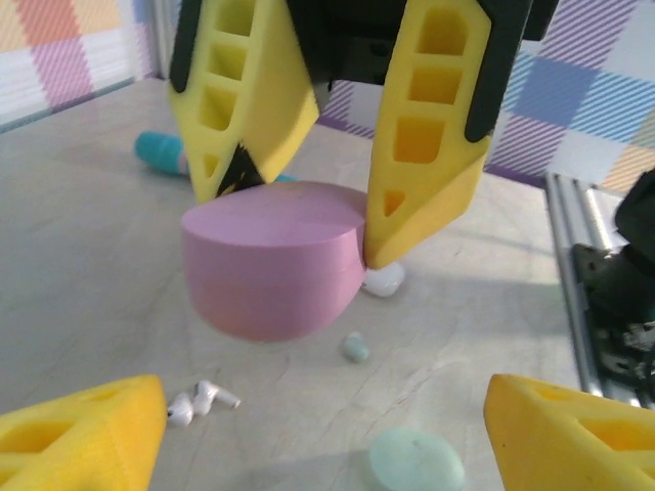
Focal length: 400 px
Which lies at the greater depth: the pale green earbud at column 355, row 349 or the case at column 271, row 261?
the pale green earbud

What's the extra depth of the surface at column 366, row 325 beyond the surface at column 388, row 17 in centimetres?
23.4 cm

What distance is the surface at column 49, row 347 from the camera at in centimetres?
29.6 cm

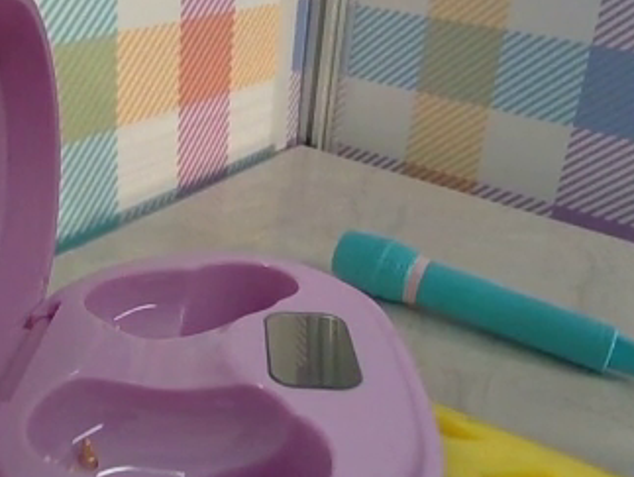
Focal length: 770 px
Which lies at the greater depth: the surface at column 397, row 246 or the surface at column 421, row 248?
the surface at column 421, row 248

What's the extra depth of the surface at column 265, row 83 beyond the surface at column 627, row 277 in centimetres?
17.4 cm

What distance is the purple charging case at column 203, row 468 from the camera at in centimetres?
6.8 cm

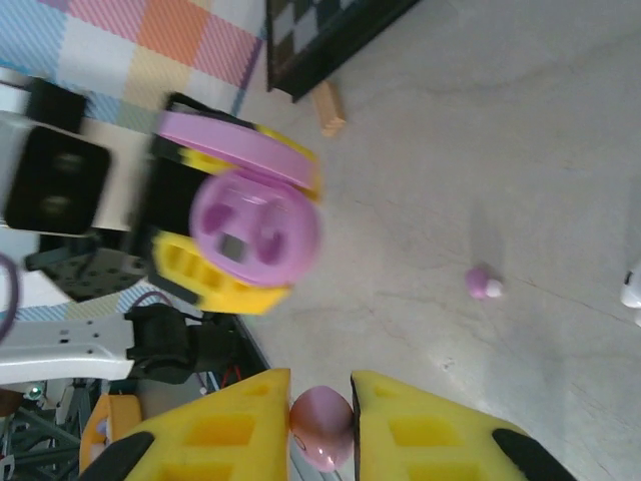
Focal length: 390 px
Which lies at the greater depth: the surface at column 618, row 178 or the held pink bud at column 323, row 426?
the surface at column 618, row 178

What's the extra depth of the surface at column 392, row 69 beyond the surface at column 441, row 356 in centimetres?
8.3 cm

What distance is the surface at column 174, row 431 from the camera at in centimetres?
6.4 cm

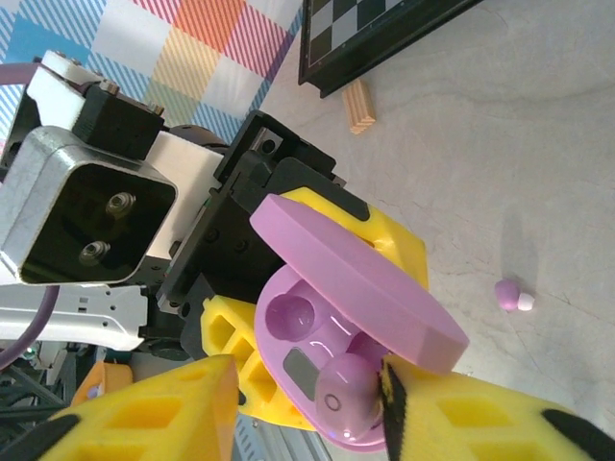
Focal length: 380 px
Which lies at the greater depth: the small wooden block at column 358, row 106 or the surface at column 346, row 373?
the small wooden block at column 358, row 106

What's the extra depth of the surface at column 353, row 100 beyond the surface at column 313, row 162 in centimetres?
27.5 cm

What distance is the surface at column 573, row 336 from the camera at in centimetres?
24.5 cm

